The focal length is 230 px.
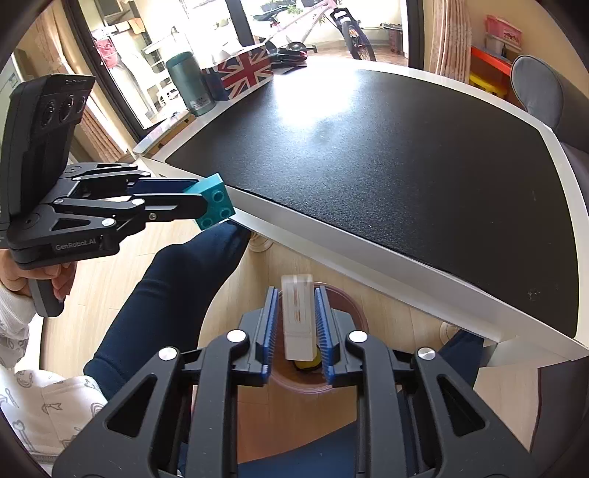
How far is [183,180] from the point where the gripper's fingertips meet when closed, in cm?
12.0

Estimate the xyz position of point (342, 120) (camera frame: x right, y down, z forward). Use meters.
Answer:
(0.070, -0.170, 0.289)

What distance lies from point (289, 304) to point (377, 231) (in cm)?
10.9

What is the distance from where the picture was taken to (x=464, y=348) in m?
0.281

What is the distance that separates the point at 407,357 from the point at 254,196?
21.2 centimetres

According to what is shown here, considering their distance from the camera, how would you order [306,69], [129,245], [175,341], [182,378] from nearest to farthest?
[182,378] → [175,341] → [306,69] → [129,245]

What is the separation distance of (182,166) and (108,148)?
1.556 m

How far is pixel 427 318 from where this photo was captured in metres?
0.518

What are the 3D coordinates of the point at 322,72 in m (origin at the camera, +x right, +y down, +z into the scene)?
(0.067, -0.396, 0.431)

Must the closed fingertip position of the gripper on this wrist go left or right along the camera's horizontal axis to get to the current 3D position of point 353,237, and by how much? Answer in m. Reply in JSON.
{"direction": "right", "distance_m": 0.050}

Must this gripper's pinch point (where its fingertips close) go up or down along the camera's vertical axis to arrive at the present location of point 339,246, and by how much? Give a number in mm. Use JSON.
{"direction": "up", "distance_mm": 29}

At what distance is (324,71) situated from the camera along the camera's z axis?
43.3 centimetres

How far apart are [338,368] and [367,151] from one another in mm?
238

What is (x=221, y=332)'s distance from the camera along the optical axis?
626 millimetres

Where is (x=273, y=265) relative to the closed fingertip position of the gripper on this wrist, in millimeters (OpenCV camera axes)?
(-66, 50, 584)

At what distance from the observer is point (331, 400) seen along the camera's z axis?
1.525 feet

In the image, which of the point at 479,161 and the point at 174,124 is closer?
the point at 479,161

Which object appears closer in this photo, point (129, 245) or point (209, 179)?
point (209, 179)

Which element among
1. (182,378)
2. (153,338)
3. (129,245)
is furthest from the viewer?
(129,245)

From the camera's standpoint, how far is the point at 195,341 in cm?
31.0

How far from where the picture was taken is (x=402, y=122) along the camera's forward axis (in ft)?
0.872

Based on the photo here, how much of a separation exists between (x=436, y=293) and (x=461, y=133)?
240 mm

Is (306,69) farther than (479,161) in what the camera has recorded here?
Yes

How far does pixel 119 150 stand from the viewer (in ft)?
4.032

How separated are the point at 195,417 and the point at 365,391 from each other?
0.048m

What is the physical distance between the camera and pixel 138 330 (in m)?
0.230

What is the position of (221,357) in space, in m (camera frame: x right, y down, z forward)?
(-0.024, 0.040, 0.066)
